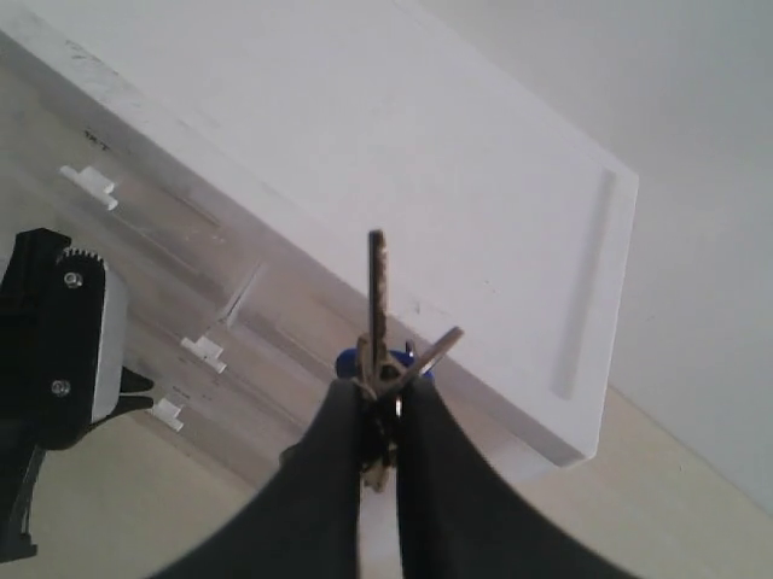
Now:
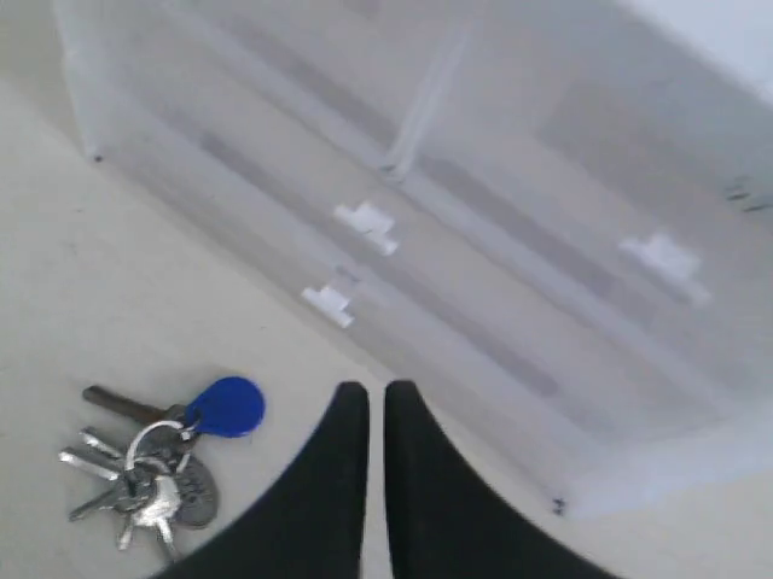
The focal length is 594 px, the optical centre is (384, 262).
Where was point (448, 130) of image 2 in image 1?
[260, 306]
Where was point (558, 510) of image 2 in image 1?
hidden
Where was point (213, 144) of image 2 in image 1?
hidden
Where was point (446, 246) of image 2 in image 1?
[259, 368]
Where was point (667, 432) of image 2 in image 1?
hidden
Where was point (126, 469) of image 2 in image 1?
out of view
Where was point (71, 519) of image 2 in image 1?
out of view
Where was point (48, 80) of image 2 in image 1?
out of view
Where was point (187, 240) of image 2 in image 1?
hidden
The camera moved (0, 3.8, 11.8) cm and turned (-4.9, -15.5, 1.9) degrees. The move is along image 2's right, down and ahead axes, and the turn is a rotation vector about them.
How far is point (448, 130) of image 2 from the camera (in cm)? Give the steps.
Match in image 1: (260, 306)
Lens distortion: small
With the camera's turn undone = (260, 306) rotated by (4.9, 15.5, -1.9) degrees = (423, 256)
Parallax in y = 256 - 130 = 126 px
Pixels from centre = 256 - 262 = -6 px
Depth = (focal length · move down - pixels from centre · move ahead) / parallax = (594 · 3.8 - (-6) · 11.8) / 126 = (2257.2 - (-70.8)) / 126 = 2328 / 126 = 18.5 cm
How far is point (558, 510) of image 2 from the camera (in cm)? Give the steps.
Match in image 1: hidden, so can't triangulate
Depth by eye ≈ 33.0 cm
